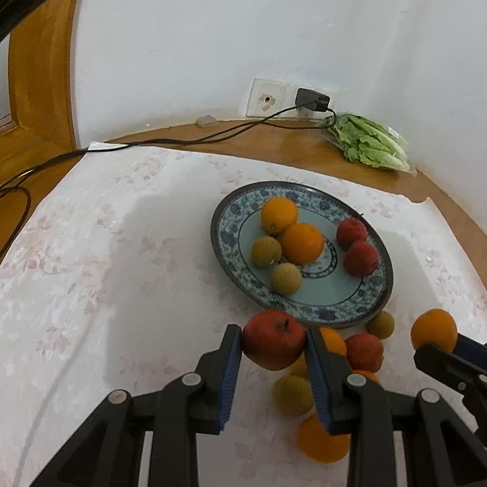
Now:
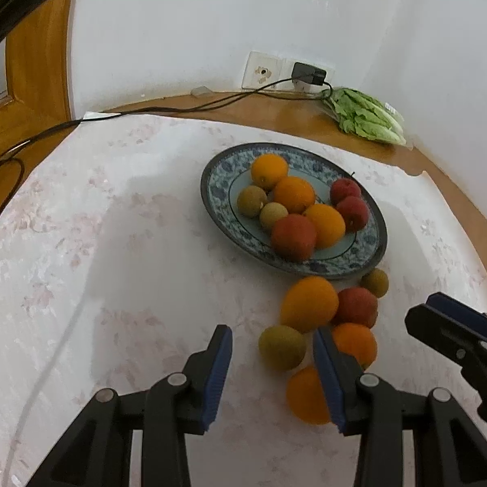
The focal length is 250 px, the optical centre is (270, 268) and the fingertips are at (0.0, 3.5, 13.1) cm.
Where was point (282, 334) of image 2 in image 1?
[293, 382]
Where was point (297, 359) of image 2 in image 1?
[307, 405]
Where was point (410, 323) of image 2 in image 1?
[418, 360]
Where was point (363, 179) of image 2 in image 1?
[368, 212]
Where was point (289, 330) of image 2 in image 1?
[300, 379]
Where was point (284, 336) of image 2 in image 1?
[295, 384]
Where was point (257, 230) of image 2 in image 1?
[268, 278]
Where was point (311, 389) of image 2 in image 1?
[320, 433]
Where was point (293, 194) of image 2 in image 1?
[303, 242]
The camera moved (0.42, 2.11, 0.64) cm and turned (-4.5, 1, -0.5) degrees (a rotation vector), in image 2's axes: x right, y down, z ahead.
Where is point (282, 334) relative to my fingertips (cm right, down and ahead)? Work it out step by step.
Same point in image 1: (293, 382)
Lens distortion: too large to triangulate
Depth ~ 13.1 cm
Right of the camera = (x - centre x) * depth / focal length = (282 - 270) * 13.1 / 250 = 0.6 cm
Down from the camera = (y - centre y) * depth / focal length = (334 - 268) * 13.1 / 250 = 3.5 cm
Offset = (right, down, depth) - fingertips = (0.6, 3.5, 13.1) - (0.0, 3.5, 13.1) = (0.6, 0.0, 0.0) cm
Between the fingers? yes
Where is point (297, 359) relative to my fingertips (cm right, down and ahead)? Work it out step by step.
Same point in image 1: (307, 405)
Lens distortion: too large to triangulate
Depth ~ 13.0 cm
Right of the camera ~ 1.5 cm
Down from the camera ~ 5.0 cm
Offset = (right, down, depth) - fingertips = (1.5, 5.0, 13.0) - (0.0, 3.5, 13.1) = (1.5, 1.5, -0.1) cm
Between the fingers? maybe
